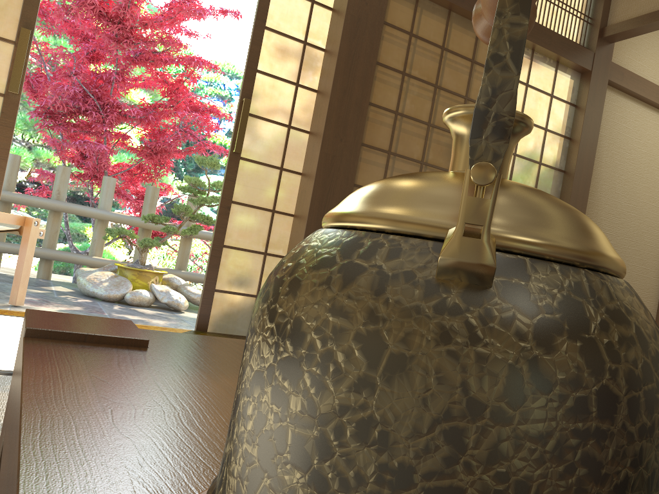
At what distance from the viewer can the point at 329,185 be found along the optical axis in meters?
3.22

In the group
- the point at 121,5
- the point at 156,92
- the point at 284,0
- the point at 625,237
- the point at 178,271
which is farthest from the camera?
the point at 156,92

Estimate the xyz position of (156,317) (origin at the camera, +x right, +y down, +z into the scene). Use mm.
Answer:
(-1216, 496, 4018)

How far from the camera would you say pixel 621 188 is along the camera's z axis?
4524 mm

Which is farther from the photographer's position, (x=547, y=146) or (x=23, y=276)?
(x=547, y=146)

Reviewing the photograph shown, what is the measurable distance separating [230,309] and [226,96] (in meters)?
6.87

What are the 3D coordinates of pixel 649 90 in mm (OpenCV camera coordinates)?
(2520, -1236, 4502)

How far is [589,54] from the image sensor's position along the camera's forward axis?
4.16 meters

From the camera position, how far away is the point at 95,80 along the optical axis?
5625 mm

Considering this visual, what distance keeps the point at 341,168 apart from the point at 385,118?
0.49 meters

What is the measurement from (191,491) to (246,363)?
0.43ft

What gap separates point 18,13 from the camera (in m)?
2.65

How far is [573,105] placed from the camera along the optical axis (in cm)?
423

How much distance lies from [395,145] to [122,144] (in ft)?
12.8

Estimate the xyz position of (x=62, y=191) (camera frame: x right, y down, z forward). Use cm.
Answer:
(-239, -50, 510)

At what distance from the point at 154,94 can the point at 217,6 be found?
180cm

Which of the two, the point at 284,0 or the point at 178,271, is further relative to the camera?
the point at 178,271

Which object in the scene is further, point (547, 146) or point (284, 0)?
point (547, 146)

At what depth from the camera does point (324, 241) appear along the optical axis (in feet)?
0.70

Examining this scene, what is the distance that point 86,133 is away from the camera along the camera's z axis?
18.2 ft

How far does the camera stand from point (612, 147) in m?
4.44

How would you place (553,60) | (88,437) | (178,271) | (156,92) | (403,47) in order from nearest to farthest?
(88,437), (403,47), (553,60), (178,271), (156,92)

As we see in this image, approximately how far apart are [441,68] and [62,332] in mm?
3431
